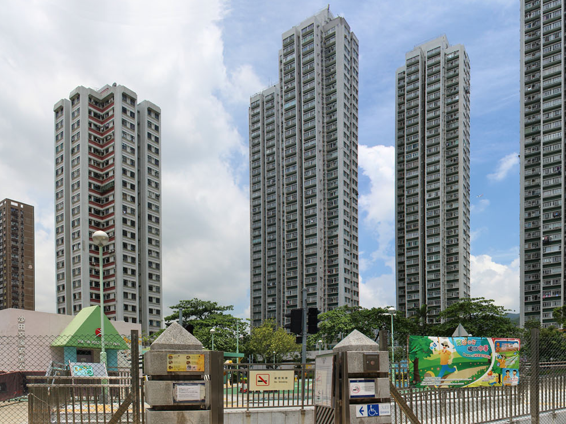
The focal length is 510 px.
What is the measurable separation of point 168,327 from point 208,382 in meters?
1.09

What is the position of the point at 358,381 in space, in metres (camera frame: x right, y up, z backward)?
(1.32, -3.01, -9.19)

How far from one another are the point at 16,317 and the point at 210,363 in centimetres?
2479

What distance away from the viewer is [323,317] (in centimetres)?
7392

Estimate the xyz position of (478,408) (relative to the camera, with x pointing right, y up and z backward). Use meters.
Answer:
(4.20, -4.29, -11.60)

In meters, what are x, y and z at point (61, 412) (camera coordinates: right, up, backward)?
(-4.02, -3.66, -8.73)

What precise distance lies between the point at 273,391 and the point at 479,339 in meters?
10.8

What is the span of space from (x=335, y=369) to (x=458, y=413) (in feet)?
13.1

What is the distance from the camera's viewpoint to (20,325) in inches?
1092

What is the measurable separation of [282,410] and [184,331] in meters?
4.49

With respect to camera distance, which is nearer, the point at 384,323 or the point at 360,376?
the point at 360,376

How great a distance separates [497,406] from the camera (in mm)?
12109

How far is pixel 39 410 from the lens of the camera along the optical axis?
765 centimetres

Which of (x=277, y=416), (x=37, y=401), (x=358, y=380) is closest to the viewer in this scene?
(x=37, y=401)

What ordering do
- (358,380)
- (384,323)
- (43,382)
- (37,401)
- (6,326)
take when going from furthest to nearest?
(384,323) > (6,326) > (43,382) > (358,380) > (37,401)

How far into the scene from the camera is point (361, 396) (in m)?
9.15

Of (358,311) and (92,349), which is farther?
(358,311)

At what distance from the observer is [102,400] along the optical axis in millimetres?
8921

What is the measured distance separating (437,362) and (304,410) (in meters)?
8.14

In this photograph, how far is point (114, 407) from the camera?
9.22m

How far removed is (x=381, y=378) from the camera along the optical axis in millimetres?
9450

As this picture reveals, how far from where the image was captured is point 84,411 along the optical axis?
8907 millimetres

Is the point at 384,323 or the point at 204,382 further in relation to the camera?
the point at 384,323
